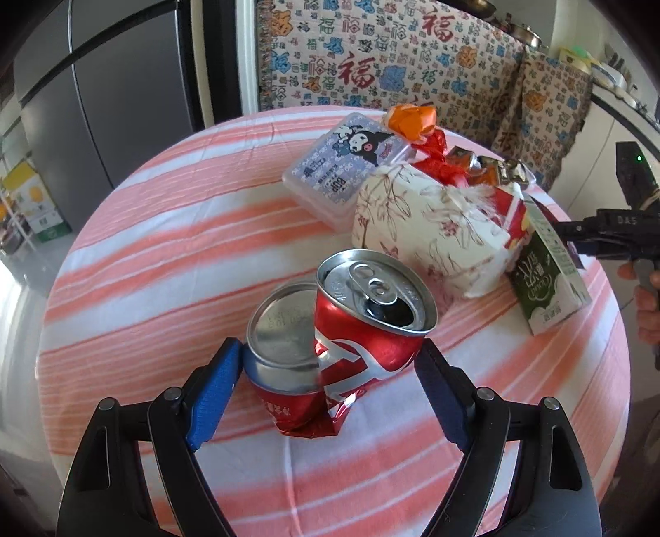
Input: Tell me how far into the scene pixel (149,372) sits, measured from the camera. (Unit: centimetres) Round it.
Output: 11 cm.
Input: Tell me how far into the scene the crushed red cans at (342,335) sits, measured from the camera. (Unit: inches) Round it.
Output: 3 in.
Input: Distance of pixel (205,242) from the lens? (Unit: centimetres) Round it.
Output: 17 cm.
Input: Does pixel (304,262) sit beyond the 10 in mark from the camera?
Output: No.
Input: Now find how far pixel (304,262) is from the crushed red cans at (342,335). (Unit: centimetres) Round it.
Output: 8 cm.
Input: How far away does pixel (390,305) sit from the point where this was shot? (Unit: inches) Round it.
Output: 4 in.
